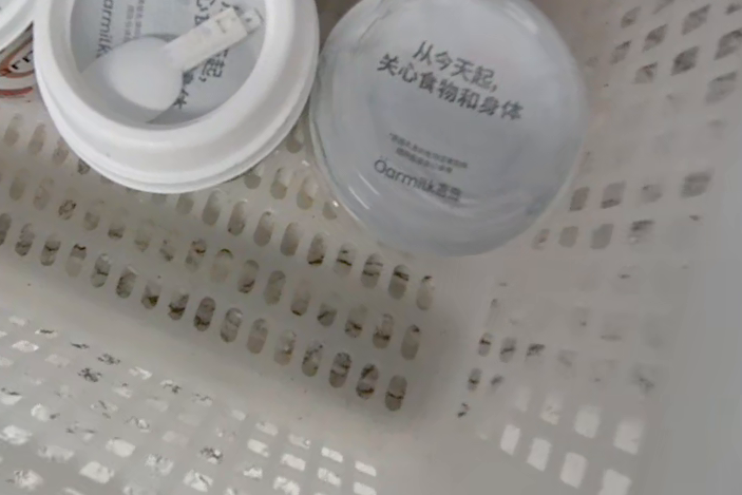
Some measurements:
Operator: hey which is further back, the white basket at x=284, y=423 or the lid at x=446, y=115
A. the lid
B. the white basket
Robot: B.
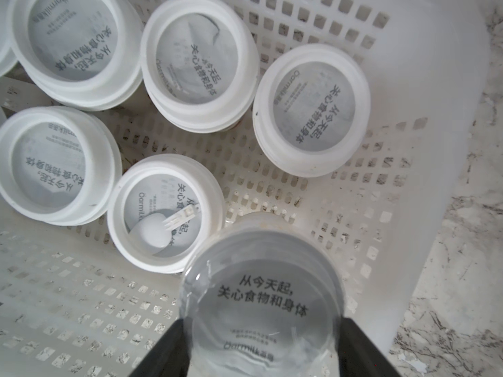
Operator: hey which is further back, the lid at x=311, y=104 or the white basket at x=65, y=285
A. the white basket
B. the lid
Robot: A.
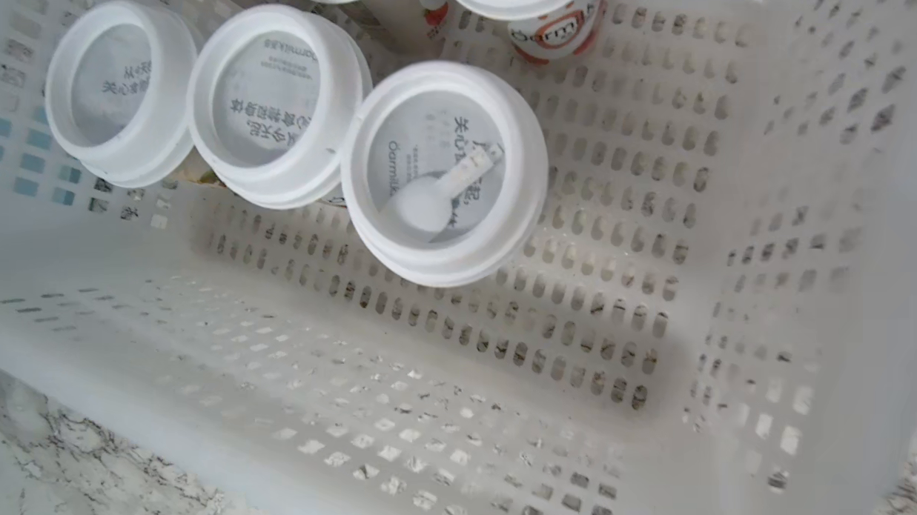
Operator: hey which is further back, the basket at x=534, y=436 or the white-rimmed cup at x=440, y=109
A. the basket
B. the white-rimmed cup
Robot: A.
